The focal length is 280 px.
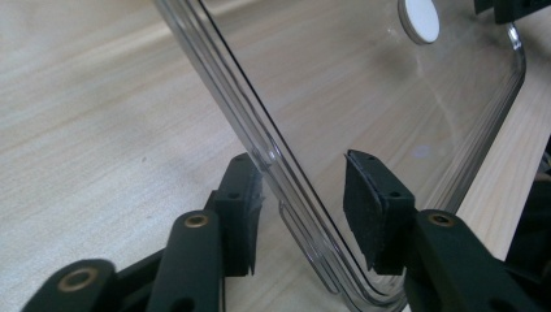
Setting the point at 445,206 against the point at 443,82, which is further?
the point at 443,82

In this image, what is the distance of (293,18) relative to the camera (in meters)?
0.191

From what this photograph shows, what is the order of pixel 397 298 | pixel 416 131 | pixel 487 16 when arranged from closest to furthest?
1. pixel 397 298
2. pixel 416 131
3. pixel 487 16

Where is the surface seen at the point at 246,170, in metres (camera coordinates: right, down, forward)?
(-0.009, 0.005, 0.089)

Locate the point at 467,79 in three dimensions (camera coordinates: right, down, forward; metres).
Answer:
(0.160, -0.064, 0.234)

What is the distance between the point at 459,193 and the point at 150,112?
7.28 inches

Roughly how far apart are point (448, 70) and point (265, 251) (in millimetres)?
214

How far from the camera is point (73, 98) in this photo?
121mm

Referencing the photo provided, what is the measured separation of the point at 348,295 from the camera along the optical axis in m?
0.106

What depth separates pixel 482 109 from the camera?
22.4cm

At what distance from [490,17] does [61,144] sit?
395 mm

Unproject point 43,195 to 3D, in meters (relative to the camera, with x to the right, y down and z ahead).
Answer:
(-0.086, 0.015, 0.104)

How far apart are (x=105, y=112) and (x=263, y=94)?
0.252ft

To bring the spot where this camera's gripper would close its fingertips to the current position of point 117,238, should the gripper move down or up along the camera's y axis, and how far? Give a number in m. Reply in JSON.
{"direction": "down", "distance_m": 0.024}

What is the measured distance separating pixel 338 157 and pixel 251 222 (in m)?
0.090

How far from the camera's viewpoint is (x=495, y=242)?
0.548 ft

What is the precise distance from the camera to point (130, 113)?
0.127 meters

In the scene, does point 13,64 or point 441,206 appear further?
point 441,206

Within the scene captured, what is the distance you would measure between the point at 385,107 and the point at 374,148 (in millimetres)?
36

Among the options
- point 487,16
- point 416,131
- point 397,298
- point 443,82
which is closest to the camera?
point 397,298

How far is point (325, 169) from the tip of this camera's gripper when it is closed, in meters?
0.040

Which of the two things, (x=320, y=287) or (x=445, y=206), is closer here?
(x=320, y=287)

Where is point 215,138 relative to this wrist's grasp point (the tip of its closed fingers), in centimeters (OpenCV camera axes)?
(-3.9, -1.6, 2.3)

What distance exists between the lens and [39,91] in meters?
0.117

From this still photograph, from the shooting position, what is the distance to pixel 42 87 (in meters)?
0.118

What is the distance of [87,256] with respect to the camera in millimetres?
101

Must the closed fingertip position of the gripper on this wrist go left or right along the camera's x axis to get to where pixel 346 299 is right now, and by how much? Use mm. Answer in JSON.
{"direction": "right", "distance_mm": 19}
